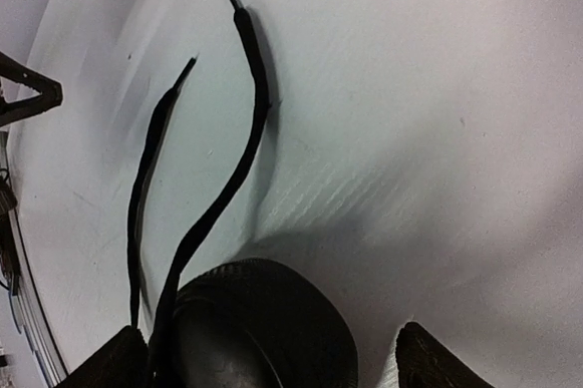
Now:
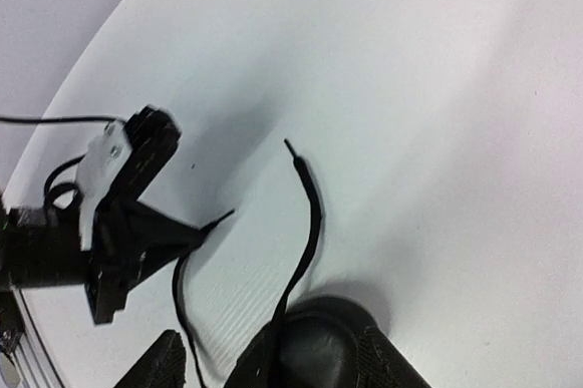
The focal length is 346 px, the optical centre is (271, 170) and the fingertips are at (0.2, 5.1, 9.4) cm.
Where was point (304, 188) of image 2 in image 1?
[247, 59]
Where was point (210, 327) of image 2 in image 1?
[154, 275]
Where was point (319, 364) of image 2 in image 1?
out of view
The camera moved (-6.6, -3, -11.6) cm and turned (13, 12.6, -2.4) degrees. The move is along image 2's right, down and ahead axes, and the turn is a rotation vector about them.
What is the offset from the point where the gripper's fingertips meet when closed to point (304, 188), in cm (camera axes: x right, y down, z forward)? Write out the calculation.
Match in image 1: (247, 59)
Lens distortion: small
With the camera's turn undone = (247, 59) rotated by (-13, -12.6, 2.4) degrees = (174, 136)
Parallax in x = 174 - 304 = -130 px
Pixels from centre = 174 - 271 = -97 px
Depth = (focal length * move right - pixels from centre * move ahead) / parallax = (346 * (-6.6) - (-97) * (-11.6)) / (-130) = (-2283.6 - 1125.2) / (-130) = -3408.8 / (-130) = 26.2 cm
Right of the camera = (x - centre x) * depth / focal length = (304 - 271) * 26.2 / 346 = 2.5 cm
Down from the camera = (y - centre y) * depth / focal length = (188 - 170) * 26.2 / 346 = 1.4 cm
Offset = (right, down, depth) - fingertips = (2.5, 1.4, 26.2) - (0.2, 5.1, 9.4) = (2.3, -3.7, 16.8) cm
Between the fingers? no
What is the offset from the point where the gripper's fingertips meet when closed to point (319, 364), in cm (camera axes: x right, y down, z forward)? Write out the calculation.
Match in image 1: out of view, so can't triangulate
Depth by eye ≈ 18.4 cm
Right of the camera ≈ 2.9 cm
Down from the camera ≈ 11.7 cm
Offset = (right, down, depth) - fingertips = (2.9, 11.7, 18.4) - (0.2, 5.1, 9.4) = (2.7, 6.6, 9.0) cm
Between the fingers? no
